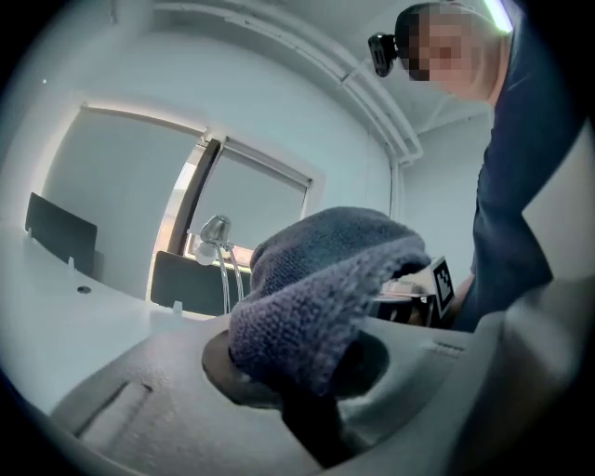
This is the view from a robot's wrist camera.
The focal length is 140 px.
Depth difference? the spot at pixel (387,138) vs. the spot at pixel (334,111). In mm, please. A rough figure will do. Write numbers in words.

three hundred fourteen millimetres

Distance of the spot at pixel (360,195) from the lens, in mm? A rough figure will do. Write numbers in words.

one thousand two hundred seventy-four millimetres

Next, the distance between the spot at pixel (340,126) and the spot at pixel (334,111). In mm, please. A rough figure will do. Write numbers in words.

one hundred ninety-seven millimetres

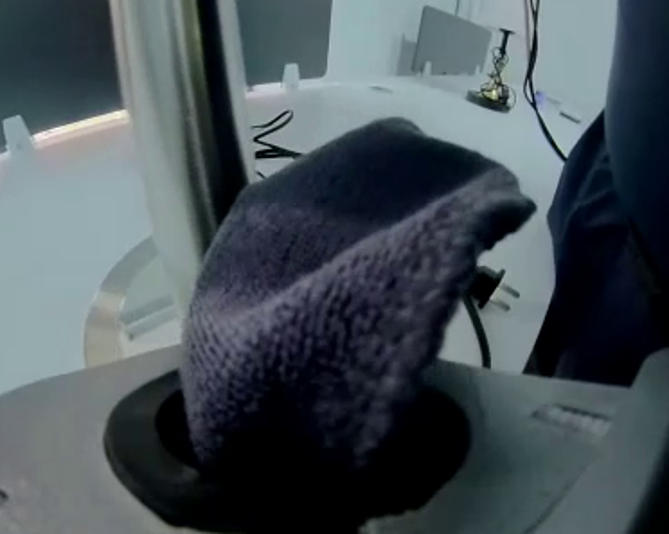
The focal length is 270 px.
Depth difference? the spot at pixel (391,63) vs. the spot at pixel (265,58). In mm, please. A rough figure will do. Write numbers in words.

three hundred fifty-five millimetres

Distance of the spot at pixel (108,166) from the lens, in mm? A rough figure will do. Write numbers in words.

two hundred forty-nine millimetres

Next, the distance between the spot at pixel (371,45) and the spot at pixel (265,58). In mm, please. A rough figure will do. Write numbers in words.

four hundred forty-nine millimetres

